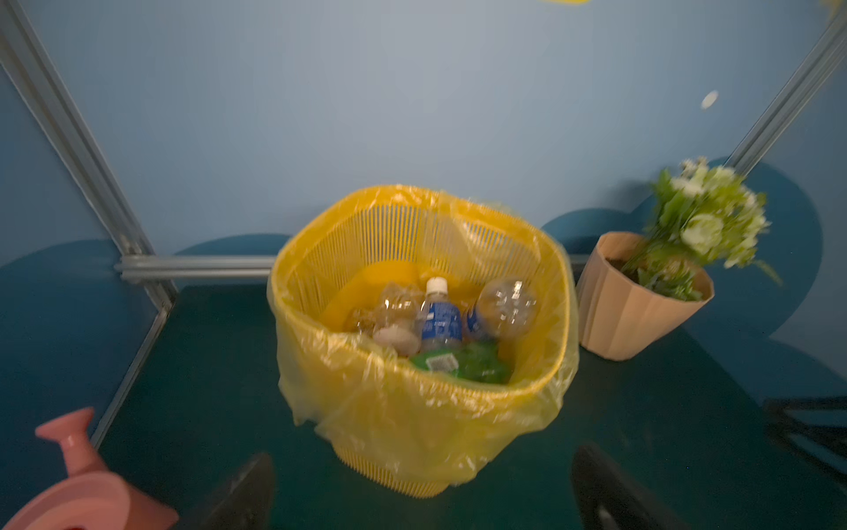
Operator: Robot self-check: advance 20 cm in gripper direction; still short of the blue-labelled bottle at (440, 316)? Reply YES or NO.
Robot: YES
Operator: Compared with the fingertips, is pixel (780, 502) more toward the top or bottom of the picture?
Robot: bottom
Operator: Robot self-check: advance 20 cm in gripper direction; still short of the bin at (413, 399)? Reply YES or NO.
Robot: NO
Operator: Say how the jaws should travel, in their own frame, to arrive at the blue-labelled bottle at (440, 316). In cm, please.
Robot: 3.5 cm to the right; 11.8 cm down; 27.2 cm forward
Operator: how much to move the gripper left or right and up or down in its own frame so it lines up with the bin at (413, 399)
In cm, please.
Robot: 0.1 cm to the left; 5.7 cm down
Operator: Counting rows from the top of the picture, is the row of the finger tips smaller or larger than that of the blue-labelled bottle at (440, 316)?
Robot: larger
